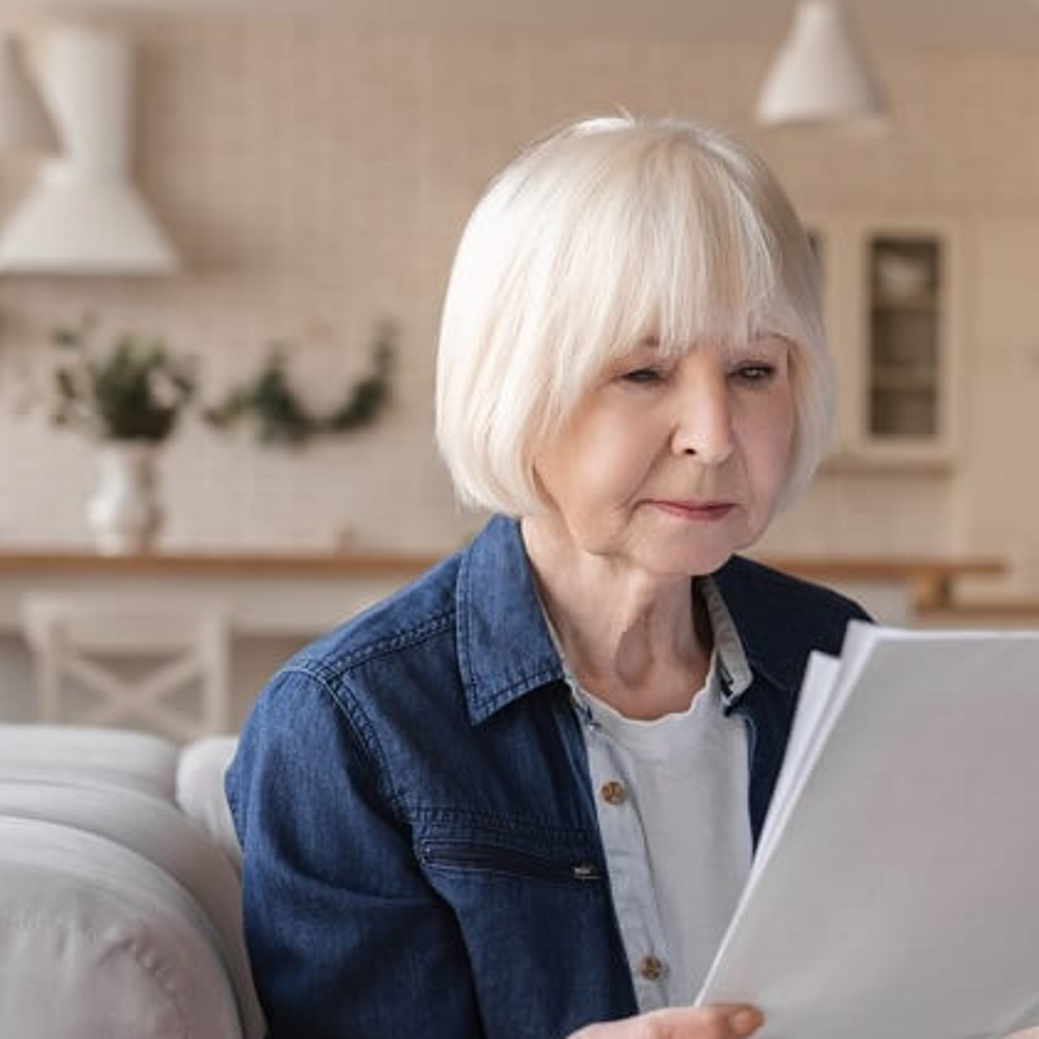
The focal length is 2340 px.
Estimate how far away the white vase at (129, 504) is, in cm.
646.5
